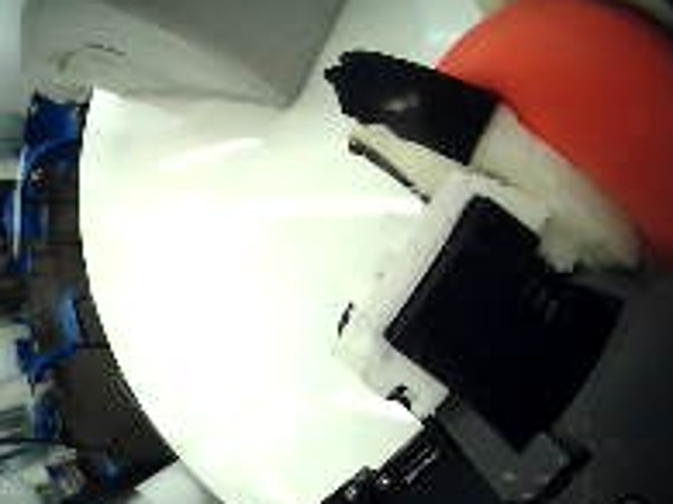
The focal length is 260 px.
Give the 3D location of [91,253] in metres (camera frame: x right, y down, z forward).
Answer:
(-0.375, -0.013, 0.292)

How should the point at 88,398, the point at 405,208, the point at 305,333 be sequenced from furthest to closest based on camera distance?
the point at 88,398, the point at 305,333, the point at 405,208

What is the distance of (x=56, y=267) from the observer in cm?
245.8

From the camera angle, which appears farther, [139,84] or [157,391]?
[157,391]

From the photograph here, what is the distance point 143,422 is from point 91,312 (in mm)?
1224

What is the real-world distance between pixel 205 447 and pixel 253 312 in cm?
17.4

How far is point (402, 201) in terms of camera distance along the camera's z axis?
139mm

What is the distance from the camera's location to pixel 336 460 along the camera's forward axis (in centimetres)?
14.5

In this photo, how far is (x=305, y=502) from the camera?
151 millimetres

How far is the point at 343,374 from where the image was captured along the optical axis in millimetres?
148

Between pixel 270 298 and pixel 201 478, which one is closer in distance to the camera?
pixel 270 298

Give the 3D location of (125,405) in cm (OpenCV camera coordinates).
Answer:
(-196.2, 141.2, 164.1)

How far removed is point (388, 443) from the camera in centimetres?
13.4

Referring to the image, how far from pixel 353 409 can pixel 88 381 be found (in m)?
3.945

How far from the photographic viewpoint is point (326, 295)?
0.155 m

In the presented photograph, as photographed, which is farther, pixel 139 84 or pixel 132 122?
pixel 132 122

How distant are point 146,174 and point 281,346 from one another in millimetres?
235

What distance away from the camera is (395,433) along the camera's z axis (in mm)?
134

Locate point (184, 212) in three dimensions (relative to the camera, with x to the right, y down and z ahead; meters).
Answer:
(-0.132, -0.039, 0.204)

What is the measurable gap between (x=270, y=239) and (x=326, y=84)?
0.359 feet

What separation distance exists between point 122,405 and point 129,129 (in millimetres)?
2813

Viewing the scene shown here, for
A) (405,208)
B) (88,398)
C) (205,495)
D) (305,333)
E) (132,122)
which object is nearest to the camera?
(405,208)

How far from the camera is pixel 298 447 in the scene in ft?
0.515
